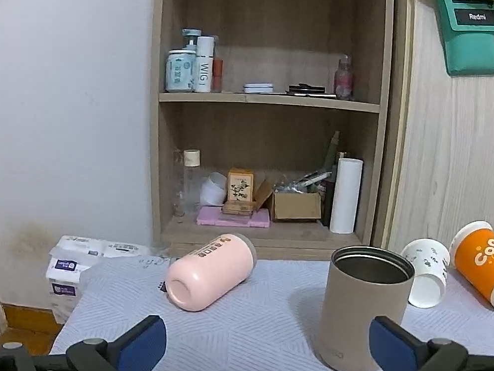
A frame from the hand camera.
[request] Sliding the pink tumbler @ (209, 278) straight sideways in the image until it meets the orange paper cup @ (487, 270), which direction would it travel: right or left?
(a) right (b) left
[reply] a
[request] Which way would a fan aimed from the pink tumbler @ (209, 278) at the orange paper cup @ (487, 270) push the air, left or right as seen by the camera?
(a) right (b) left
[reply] a
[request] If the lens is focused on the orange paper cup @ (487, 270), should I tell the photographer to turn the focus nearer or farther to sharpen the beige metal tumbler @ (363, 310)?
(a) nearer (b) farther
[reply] a
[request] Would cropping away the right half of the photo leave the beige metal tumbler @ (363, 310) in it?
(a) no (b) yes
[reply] a
